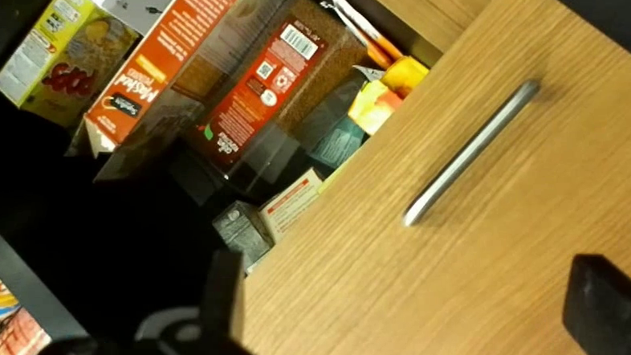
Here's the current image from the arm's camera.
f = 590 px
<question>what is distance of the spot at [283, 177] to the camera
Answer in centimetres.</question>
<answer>About 57.2 cm.</answer>
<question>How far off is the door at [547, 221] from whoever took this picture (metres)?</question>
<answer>0.324 m or so.</answer>
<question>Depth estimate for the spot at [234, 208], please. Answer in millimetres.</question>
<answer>Roughly 540 mm from the viewpoint.</answer>
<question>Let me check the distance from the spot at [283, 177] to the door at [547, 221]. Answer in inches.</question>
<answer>11.6 in or so.</answer>
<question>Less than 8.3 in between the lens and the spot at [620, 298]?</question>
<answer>Yep</answer>
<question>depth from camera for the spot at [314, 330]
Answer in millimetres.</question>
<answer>343 mm, roughly.</answer>
